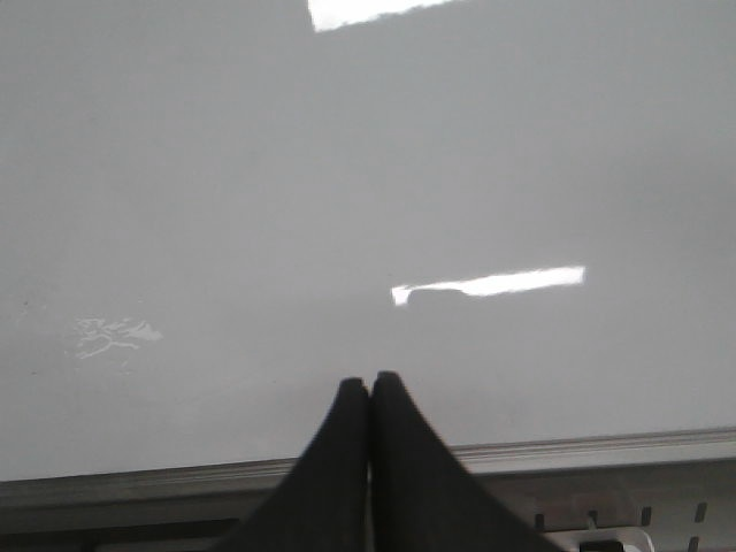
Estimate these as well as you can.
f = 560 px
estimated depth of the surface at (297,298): 14.5 inches
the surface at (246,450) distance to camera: 14.6 inches
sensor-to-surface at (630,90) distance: 13.5 inches
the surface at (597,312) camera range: 13.6 inches
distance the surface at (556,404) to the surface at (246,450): 7.8 inches
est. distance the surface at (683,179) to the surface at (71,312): 15.9 inches
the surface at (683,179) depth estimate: 13.3 inches
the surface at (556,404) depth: 13.7 inches
